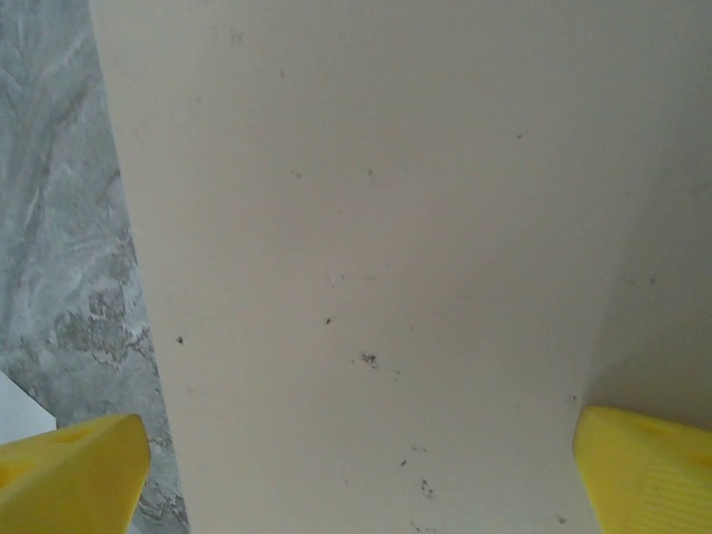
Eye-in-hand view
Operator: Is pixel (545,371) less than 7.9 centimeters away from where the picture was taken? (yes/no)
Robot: No
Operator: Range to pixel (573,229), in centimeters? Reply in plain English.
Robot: Relative to the camera, pixel (573,229) sits at a depth of 10.9 centimeters.
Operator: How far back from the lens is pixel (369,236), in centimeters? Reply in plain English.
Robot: Pixel (369,236) lies at roughly 13.6 centimeters from the camera.
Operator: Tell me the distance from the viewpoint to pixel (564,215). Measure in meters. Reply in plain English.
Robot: The z-distance from the camera to pixel (564,215) is 0.109 meters.
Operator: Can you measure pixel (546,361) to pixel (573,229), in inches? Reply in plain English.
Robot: As the crow flies, pixel (546,361) to pixel (573,229) is 1.4 inches.
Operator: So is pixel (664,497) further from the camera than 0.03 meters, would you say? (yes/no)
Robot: Yes
